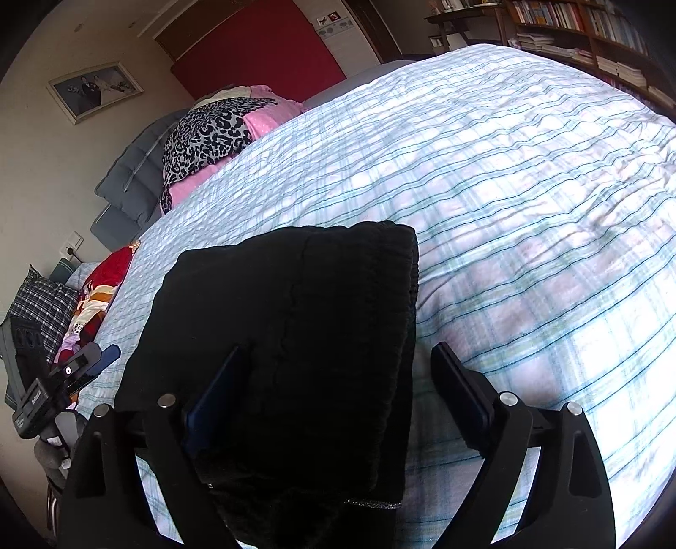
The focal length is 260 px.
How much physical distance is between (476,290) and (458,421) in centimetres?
7.7

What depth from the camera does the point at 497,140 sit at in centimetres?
19.5

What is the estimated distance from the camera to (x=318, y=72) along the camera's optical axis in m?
2.524

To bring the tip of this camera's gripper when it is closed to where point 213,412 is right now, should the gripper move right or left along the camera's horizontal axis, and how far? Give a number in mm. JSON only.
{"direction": "left", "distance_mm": 44}

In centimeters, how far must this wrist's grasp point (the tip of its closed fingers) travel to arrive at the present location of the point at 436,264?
8.1

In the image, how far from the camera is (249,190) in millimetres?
481

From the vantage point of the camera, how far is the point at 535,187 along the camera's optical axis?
143mm

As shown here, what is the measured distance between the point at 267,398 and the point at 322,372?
0.080 feet

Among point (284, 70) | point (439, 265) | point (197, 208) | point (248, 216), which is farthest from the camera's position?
point (284, 70)

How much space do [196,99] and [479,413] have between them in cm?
403.0

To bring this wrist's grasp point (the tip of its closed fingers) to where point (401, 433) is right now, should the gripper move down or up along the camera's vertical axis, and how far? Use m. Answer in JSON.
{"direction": "down", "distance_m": 0.025}

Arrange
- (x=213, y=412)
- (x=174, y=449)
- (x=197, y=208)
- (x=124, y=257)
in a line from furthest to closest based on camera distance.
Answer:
(x=124, y=257) > (x=197, y=208) > (x=213, y=412) > (x=174, y=449)

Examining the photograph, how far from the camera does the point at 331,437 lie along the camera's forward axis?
0.246ft

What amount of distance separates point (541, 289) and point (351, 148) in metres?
0.320

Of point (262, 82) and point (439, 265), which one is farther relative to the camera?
point (262, 82)

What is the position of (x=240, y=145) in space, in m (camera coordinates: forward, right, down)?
(0.906, -0.384, -0.533)

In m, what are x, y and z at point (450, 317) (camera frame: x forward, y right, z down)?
(0.125, 0.060, 0.021)

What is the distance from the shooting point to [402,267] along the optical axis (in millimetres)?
109

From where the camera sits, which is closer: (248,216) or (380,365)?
(380,365)

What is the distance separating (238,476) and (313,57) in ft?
11.946

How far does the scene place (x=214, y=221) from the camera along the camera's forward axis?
1.596ft

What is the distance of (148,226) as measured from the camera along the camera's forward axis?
1203mm

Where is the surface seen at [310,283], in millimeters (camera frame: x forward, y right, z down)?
(110, -10, 3)

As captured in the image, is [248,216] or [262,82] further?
[262,82]

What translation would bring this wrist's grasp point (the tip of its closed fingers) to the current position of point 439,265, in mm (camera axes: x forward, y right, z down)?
(25, 64, -44)

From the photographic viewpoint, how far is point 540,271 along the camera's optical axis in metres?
0.107

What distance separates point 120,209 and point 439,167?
168.6 cm
